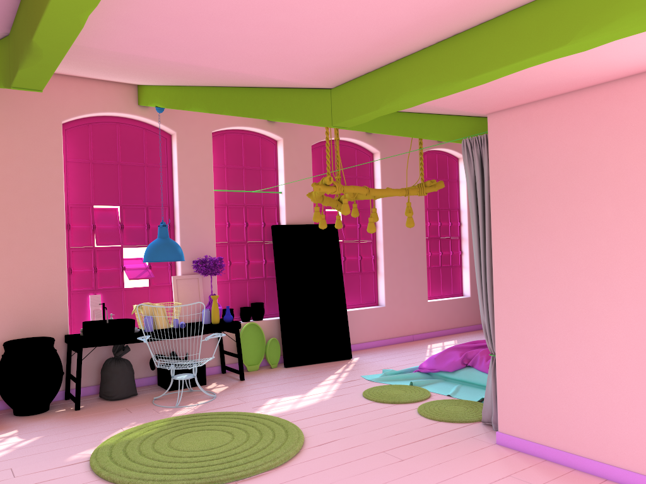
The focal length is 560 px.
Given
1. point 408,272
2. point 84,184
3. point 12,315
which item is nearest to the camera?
point 12,315

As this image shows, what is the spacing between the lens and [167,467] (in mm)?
4553

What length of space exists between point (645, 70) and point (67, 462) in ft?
18.0

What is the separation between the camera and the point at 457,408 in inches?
235

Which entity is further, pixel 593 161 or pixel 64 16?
pixel 593 161

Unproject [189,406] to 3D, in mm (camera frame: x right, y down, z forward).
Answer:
(-1555, 1847, 6520)

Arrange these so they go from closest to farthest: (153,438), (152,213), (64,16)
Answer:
(64,16)
(153,438)
(152,213)

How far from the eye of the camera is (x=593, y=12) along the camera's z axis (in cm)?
243

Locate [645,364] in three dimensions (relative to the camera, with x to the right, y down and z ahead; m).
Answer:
(2.26, 0.81, 3.92)

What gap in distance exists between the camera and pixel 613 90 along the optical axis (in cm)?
405

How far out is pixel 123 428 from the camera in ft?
19.0

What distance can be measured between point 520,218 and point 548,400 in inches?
59.2

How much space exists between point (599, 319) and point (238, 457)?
10.1ft

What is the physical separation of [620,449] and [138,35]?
13.8ft

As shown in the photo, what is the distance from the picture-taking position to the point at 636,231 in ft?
12.9

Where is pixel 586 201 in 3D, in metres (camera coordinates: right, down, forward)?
(2.00, -0.35, 4.24)

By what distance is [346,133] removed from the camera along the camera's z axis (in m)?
9.73

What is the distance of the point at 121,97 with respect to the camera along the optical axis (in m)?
7.55

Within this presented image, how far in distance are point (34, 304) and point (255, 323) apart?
2.99m

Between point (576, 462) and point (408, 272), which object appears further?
point (408, 272)

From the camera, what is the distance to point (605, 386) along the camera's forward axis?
164 inches

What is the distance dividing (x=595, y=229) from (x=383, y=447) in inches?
101

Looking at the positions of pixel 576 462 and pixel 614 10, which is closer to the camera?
pixel 614 10
